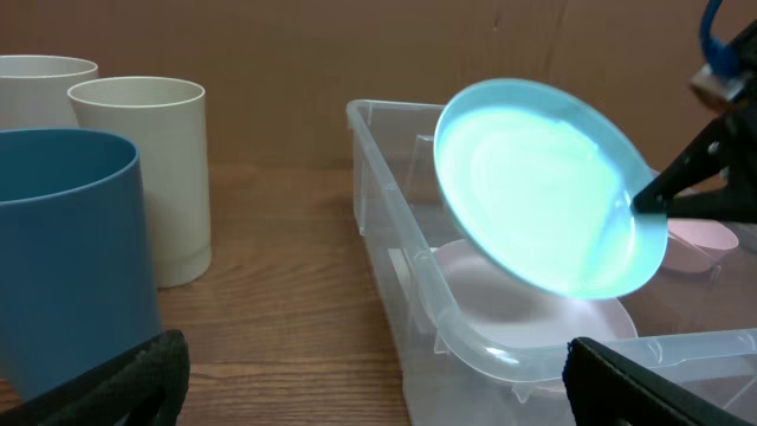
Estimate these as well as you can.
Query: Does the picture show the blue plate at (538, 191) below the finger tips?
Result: No.
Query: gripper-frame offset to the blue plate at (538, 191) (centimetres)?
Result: The fingertips will meet the blue plate at (538, 191) after a gripper-frame move of 12.4 centimeters to the right, 4.3 centimeters down and 20.6 centimeters forward.
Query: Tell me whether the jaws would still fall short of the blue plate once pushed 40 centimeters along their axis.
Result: No
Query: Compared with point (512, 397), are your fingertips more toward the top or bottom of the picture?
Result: The fingertips are closer to the top edge than point (512, 397).
